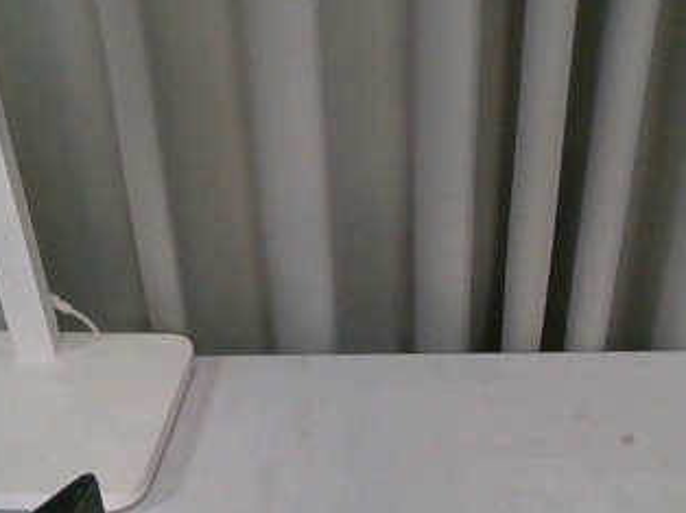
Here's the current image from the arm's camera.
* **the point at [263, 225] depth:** 61.7 cm
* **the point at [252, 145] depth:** 59.3 cm
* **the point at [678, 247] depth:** 57.8 cm
